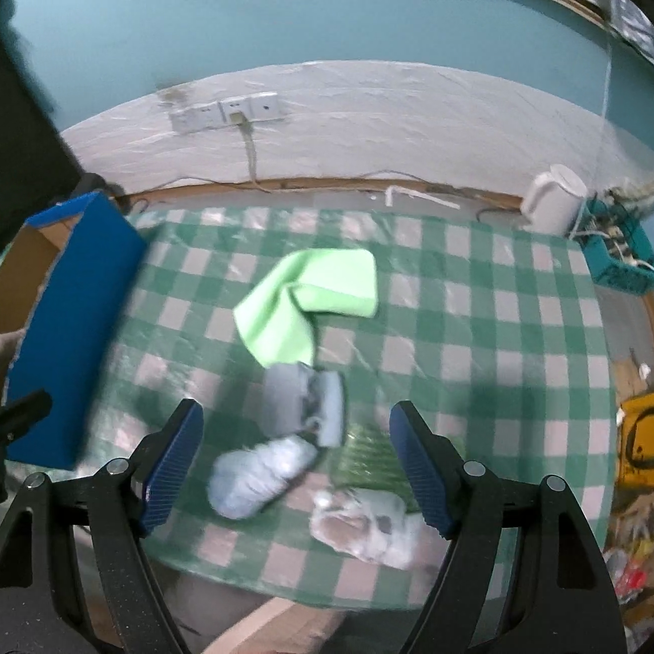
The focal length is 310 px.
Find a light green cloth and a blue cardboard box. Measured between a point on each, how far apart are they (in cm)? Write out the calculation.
Light green cloth: pixel (309, 297), depth ≈ 29.2 cm
Blue cardboard box: pixel (73, 322), depth ≈ 26.8 cm
Offset in the image plane ≈ 24.8 cm
Depth offset = 29.2 - 26.8 = 2.4 cm
Straight-line distance = √(offset in the image plane² + depth offset²) = √(24.8² + 2.4²) = 24.9 cm
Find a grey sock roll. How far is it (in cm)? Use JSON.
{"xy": [288, 397], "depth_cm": 24.2}
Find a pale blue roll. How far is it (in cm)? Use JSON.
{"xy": [258, 476], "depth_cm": 21.1}
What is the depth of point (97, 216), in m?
0.284
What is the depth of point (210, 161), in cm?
86.8
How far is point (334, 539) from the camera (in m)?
0.173
